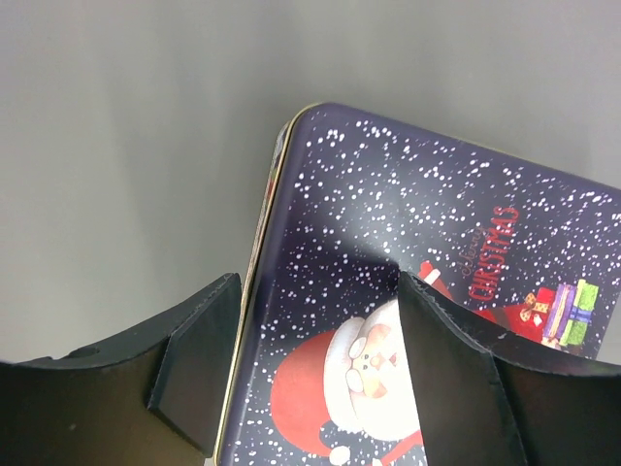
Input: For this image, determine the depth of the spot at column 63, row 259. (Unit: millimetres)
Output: The spot at column 63, row 259 sits about 178 mm away.
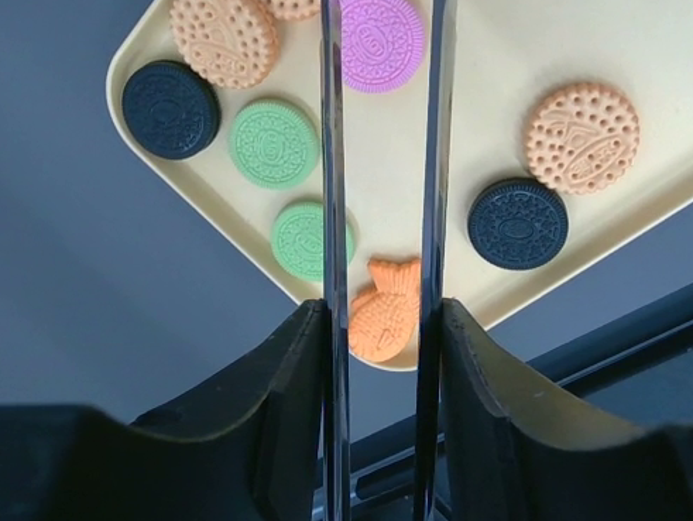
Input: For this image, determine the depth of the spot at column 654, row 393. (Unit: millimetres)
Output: The spot at column 654, row 393 sits about 295 mm away.
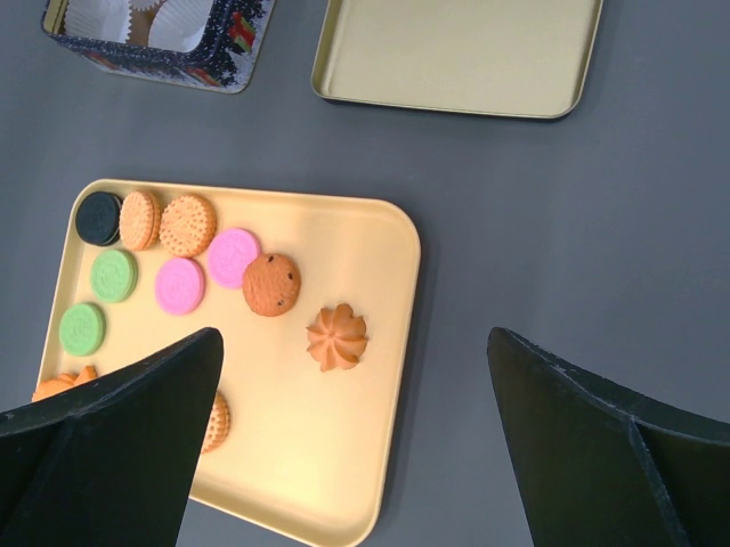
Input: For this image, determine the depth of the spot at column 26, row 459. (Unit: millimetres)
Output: The spot at column 26, row 459 sits about 62 mm away.
